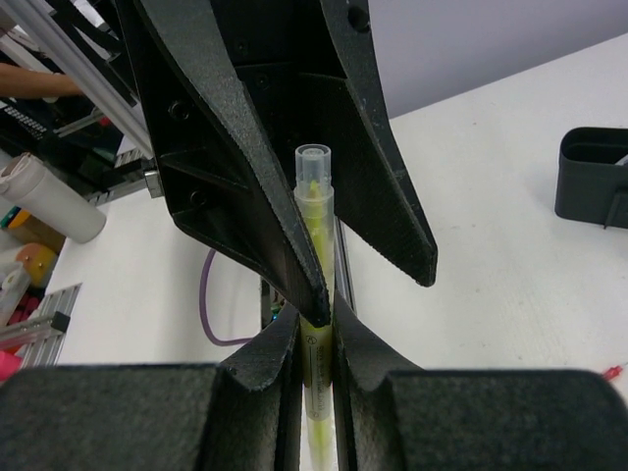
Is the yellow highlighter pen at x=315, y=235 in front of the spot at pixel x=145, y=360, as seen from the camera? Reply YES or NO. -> YES
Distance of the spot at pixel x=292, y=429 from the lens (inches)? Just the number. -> 3.6
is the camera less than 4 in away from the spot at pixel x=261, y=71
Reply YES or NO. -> NO
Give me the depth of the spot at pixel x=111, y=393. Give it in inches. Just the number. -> 1.3
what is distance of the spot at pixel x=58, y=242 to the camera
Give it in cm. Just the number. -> 213.9
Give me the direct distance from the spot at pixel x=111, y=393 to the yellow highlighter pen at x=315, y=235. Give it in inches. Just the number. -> 2.6
